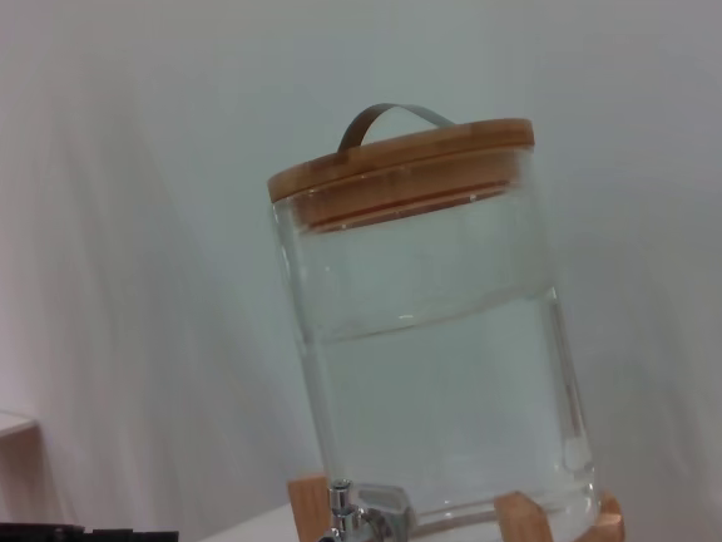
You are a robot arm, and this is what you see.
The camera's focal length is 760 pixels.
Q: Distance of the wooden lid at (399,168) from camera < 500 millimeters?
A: yep
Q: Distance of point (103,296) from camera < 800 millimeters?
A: nope
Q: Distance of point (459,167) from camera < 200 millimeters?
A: nope
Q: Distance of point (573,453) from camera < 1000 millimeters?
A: yep
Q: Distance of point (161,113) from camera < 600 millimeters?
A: nope
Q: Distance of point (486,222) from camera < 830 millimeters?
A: yep
